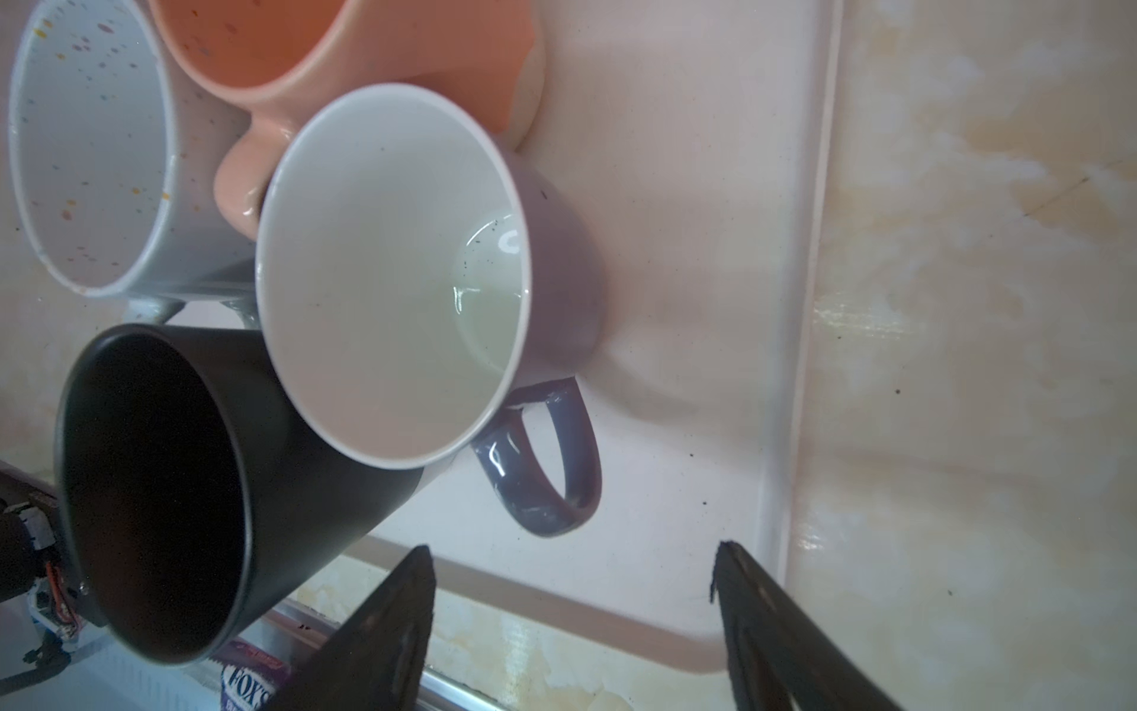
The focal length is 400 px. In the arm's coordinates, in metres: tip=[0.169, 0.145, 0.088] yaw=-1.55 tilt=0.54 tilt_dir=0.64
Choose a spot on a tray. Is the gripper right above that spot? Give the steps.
Tray: at (677, 139)
Where the gripper would land: (631, 471)
Gap right in the image ≈ 0.017 m
Gap up in the image ≈ 0.124 m
Image right, in the arm's axes = (cos(yaw), sin(yaw)) = (cos(-1.55), sin(-1.55)) = (0.021, -1.000)
Image up, in the arm's axes = (-sin(yaw), cos(yaw)) = (1.000, 0.021)
Move = gap right · image right + gap up · image up = 0.017 · (0.021, -1.000) + 0.124 · (1.000, 0.021) = (0.124, -0.014) m
Goal = tip + move = (0.169, 0.145) + (0.124, -0.014) = (0.293, 0.131) m
Length of the move = √(0.124² + (-0.014)²) = 0.125 m
Lined up (within 0.02 m)? 0.125 ≥ 0.02, so no
